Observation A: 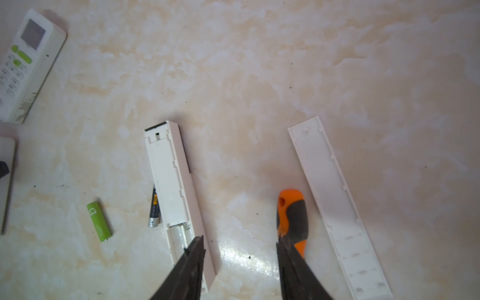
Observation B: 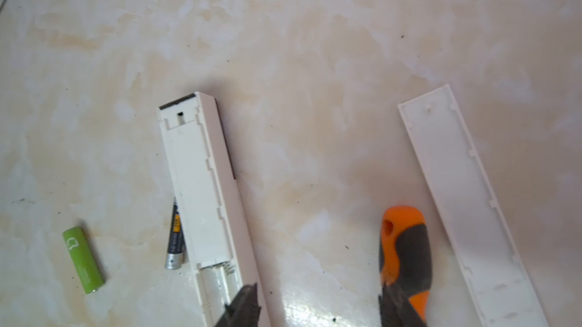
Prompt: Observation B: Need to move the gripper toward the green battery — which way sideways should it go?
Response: left

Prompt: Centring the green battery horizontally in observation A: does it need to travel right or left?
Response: right

